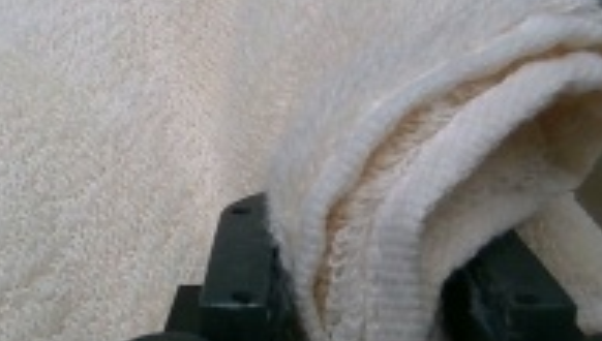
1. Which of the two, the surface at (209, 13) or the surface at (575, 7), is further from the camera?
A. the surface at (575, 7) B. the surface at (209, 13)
B. the surface at (209, 13)
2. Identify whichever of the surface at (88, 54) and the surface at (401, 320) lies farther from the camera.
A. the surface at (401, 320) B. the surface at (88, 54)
B. the surface at (88, 54)
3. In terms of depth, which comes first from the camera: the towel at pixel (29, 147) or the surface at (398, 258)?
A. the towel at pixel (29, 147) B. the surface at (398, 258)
B. the surface at (398, 258)
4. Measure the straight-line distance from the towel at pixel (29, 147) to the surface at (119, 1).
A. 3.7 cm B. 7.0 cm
A. 3.7 cm
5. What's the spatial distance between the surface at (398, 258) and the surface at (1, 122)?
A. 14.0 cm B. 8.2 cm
B. 8.2 cm
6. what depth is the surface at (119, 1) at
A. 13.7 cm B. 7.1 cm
A. 13.7 cm
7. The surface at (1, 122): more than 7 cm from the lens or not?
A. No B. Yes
B. Yes
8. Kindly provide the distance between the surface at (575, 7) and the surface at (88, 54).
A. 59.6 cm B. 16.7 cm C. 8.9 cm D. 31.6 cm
C. 8.9 cm
